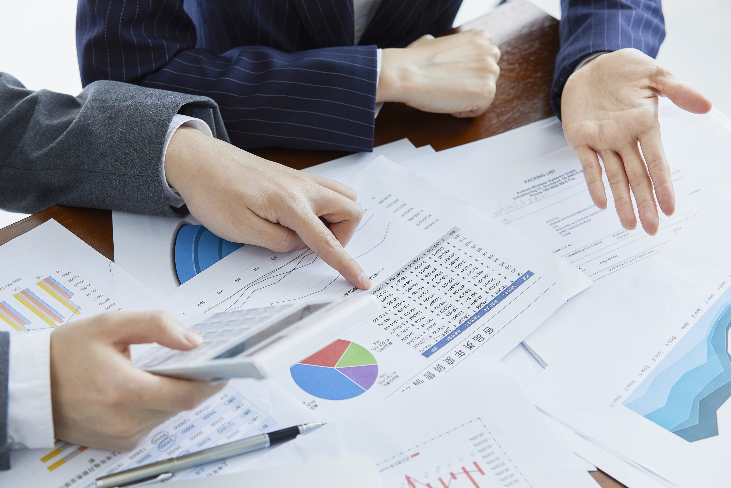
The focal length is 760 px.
| camera-to-white dress shirt cuff at (30, 391) distance (centimeters) | 44.5 |
| more distant: the printed document at (414, 291) or the white calculator | printed document |
| estimated depth of the point at (370, 187) (centimeters) | 63.7 |
| nearest pick (the point at (469, 82), the point at (570, 301)) | point at (570, 301) |
